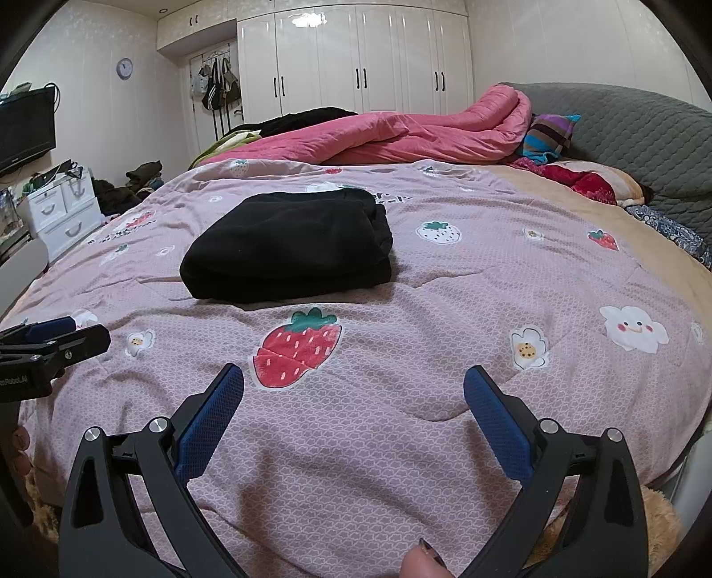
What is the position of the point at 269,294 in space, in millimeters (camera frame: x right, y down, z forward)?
(-75, 2, 234)

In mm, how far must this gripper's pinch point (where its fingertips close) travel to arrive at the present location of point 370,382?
25

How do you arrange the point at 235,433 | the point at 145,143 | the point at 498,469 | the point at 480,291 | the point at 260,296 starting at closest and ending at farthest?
the point at 498,469, the point at 235,433, the point at 480,291, the point at 260,296, the point at 145,143

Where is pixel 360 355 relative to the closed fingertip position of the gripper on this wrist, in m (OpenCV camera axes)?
(0.003, 0.003, 0.037)

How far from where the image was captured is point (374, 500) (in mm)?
95

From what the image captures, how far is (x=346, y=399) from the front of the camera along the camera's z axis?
0.140m

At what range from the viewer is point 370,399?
138mm

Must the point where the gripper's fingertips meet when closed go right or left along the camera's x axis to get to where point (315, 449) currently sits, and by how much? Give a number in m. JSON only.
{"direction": "left", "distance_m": 0.020}

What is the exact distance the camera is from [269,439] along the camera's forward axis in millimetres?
120

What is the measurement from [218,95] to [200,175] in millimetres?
2771

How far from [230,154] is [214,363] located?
1046mm

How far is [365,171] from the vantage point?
28.94 inches

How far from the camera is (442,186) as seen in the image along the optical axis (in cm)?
56.2

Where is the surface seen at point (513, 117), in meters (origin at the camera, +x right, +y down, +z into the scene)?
(0.860, -0.945, 1.062)

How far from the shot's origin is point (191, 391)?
144mm

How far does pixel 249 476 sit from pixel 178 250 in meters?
0.390

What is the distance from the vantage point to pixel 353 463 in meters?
0.108

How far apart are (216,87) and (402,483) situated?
145.11 inches

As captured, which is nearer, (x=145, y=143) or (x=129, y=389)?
(x=129, y=389)

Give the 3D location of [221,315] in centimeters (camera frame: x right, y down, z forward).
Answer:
(-11.4, 2.0, 21.4)

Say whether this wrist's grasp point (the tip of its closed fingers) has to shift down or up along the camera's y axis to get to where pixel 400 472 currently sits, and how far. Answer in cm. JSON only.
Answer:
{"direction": "down", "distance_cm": 4.5}

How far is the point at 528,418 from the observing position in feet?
0.221

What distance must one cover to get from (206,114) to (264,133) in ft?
8.098

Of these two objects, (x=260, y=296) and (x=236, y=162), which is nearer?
(x=260, y=296)

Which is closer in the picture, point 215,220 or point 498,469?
point 498,469

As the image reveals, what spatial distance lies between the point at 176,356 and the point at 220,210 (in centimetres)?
42.2

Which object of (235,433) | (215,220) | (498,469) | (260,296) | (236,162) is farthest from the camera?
(236,162)
